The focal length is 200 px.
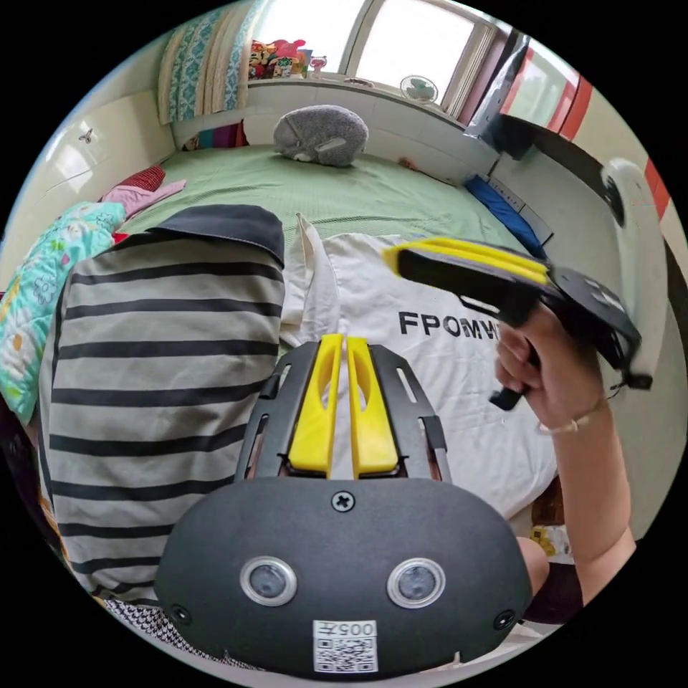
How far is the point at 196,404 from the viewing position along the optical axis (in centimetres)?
11.5

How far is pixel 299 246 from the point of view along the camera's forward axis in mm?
350

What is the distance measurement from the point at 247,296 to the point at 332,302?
15.7 centimetres

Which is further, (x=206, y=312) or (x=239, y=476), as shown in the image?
(x=206, y=312)

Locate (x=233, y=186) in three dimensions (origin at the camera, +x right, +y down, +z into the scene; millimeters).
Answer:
(-358, -510, 446)

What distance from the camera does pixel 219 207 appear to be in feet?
0.46

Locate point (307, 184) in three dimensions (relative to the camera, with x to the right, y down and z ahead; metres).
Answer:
(-0.131, -0.536, 0.519)

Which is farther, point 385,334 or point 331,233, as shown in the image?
point 331,233

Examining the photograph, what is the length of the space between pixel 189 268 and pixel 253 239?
0.203ft

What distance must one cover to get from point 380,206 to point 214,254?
57.5 cm

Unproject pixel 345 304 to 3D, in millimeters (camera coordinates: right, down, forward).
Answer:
(-3, -68, 304)

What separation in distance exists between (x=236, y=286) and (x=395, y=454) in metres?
0.17

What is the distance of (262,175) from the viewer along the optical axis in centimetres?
50.2

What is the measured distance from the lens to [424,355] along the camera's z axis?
1.021 ft

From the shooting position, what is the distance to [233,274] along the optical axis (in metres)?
0.15

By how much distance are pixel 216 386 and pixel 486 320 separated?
0.47 m

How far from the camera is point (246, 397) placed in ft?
0.48

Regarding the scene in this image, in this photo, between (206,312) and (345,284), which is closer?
(206,312)

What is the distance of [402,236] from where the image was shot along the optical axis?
1.475 feet

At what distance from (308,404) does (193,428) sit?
0.338 ft

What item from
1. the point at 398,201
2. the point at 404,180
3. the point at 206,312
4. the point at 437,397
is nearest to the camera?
the point at 206,312

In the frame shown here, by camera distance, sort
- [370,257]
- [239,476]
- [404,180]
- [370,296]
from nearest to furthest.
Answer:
1. [239,476]
2. [370,296]
3. [370,257]
4. [404,180]

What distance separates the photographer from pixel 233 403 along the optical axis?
0.13 metres
